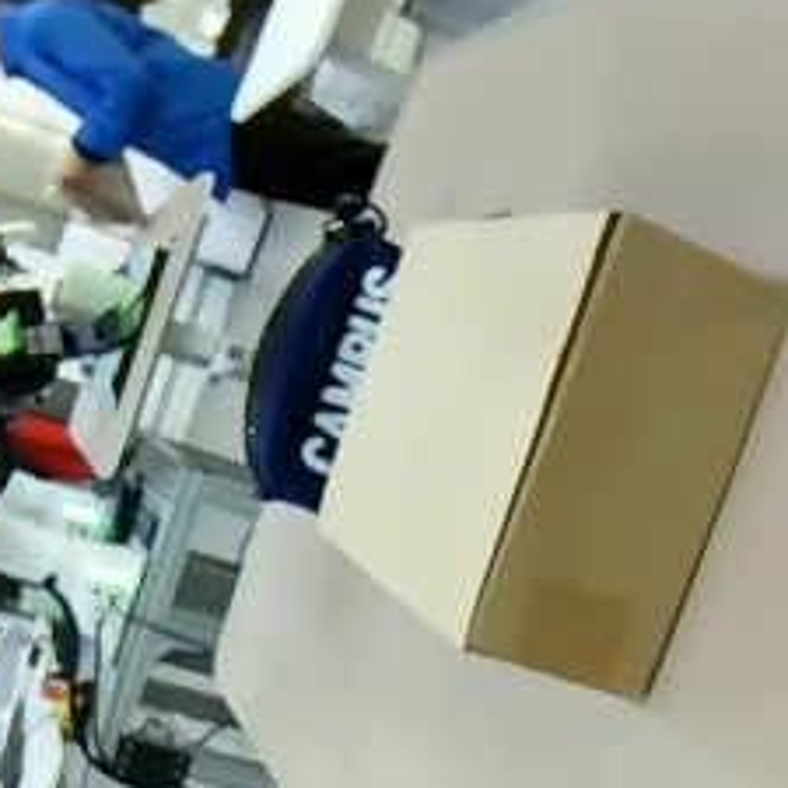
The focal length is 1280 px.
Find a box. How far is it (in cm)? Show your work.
Position in the image: (576, 362)
Opposite edges: (466, 649), (622, 213)
Size in the image = √((622 − 466)² + (649 − 213)²) = 463 px
Real size ≈ 18.0 cm
Distance = focal length × real size / size in the image = 1280 × 18.0 / 463 = 49.8 cm
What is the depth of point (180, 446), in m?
2.767
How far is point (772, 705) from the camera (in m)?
0.449
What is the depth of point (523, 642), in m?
0.501
